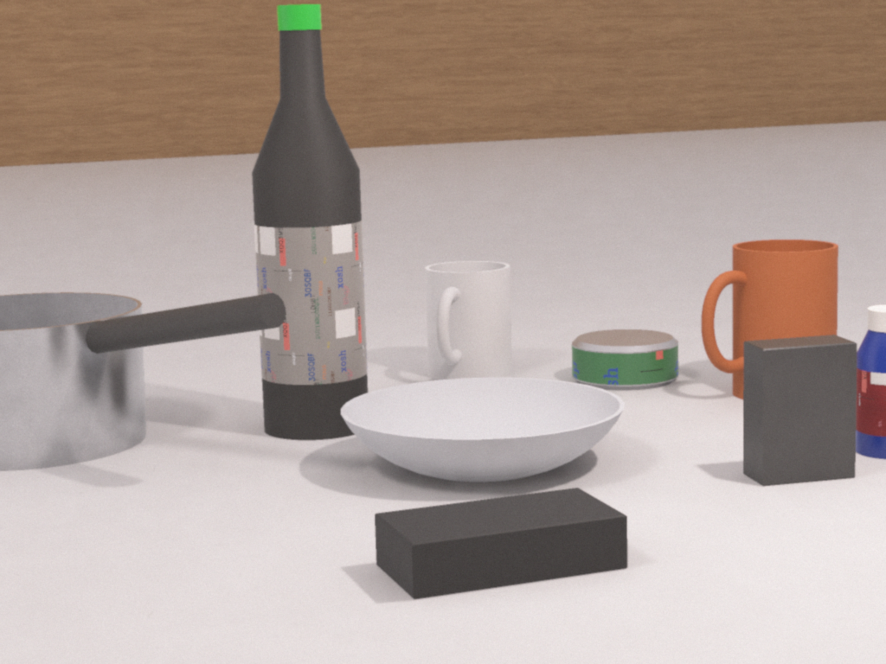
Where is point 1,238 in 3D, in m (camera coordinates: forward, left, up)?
(2.505, 0.656, 0.139)

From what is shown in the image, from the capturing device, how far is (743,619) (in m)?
0.802

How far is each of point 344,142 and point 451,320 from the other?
23.3cm

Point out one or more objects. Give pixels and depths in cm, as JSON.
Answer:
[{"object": "mug", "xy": [773, 297], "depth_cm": 124.2}, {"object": "box", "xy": [799, 409], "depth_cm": 102.9}]

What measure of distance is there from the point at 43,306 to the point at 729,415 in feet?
1.695

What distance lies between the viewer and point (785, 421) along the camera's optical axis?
3.372ft

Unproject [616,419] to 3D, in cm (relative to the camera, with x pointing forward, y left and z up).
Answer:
(106.6, -11.0, -5.5)

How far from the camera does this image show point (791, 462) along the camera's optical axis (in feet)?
3.390

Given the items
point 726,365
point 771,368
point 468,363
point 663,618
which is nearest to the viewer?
point 663,618

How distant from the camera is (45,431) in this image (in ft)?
3.689

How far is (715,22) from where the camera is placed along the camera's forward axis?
181.32 inches

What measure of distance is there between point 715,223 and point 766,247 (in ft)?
3.714

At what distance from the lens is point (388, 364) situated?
1.452 m

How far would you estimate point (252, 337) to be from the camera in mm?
1603

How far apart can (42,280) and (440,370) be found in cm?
82.3

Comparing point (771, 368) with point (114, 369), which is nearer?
point (771, 368)

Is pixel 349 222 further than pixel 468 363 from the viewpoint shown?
No

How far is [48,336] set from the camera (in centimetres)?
111.4
